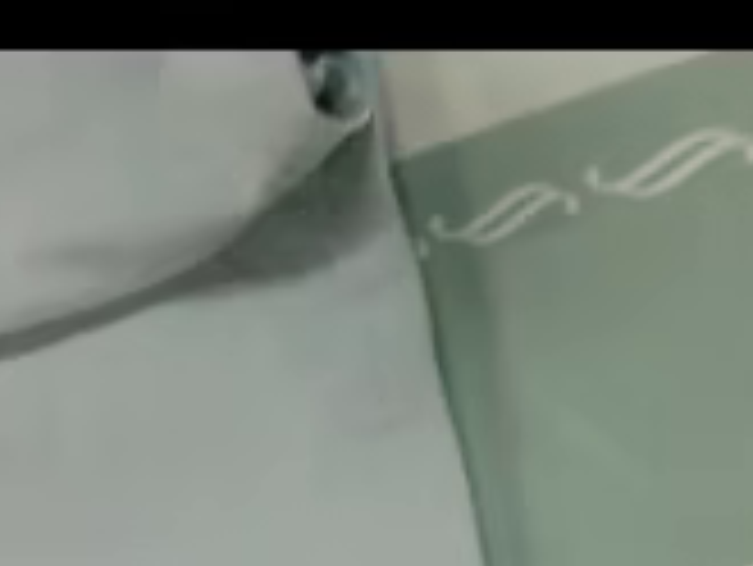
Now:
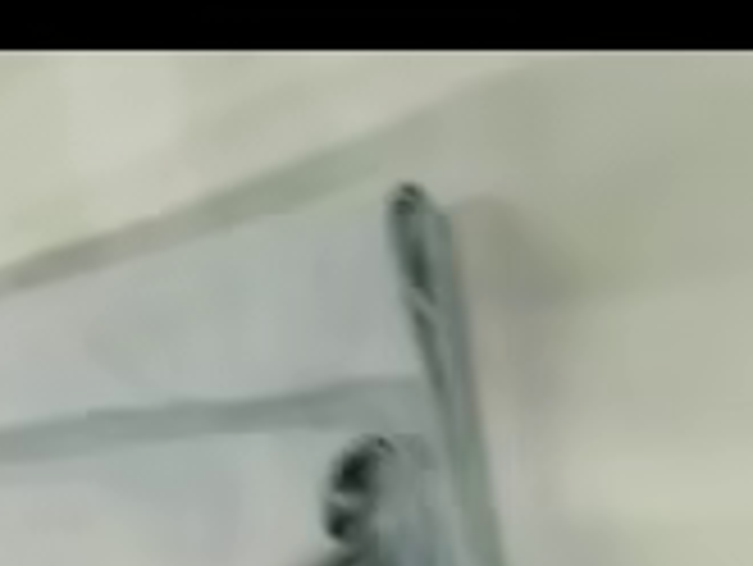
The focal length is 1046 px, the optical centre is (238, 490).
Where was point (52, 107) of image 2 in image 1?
out of view
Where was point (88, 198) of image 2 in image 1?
out of view
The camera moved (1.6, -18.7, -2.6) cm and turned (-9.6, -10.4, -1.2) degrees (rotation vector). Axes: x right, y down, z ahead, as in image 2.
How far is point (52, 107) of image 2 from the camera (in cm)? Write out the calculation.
Same point in image 1: out of view, so can't triangulate
Depth by eye ≈ 26.4 cm
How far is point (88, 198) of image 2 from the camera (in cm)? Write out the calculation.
Same point in image 1: out of view, so can't triangulate
Depth by eye ≈ 26.7 cm
